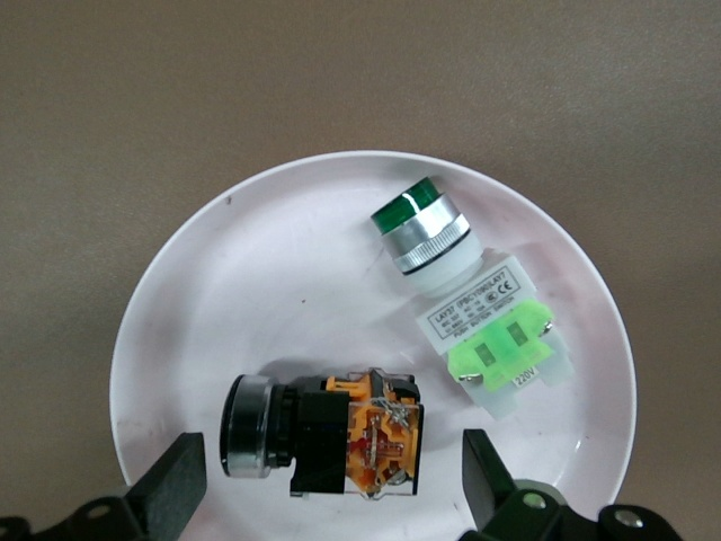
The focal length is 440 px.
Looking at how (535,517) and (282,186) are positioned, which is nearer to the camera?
(535,517)

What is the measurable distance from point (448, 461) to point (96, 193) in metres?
0.17

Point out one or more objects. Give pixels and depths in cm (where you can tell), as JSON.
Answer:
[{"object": "orange switch", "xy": [338, 434], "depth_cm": 14.4}, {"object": "clear-and-green switch", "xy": [468, 294]}, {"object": "small white plate", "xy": [282, 260], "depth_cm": 16.2}]

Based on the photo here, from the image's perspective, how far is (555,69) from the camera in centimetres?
15.2

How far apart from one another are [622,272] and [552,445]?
0.07 meters

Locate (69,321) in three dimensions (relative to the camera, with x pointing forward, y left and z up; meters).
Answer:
(0.172, 0.117, -0.018)

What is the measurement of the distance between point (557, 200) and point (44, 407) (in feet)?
0.72

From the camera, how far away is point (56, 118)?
0.16 m

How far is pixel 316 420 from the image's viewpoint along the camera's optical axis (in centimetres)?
14.4

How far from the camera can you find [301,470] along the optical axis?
0.477ft

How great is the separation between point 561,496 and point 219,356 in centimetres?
14.1

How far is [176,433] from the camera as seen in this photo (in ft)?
0.56

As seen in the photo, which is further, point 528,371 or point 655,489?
point 655,489

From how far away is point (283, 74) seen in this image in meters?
0.15

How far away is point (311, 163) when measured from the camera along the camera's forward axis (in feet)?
0.46

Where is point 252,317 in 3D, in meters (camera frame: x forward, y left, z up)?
(0.167, 0.042, -0.016)

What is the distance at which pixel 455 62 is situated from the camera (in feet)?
0.50

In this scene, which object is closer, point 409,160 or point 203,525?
point 409,160
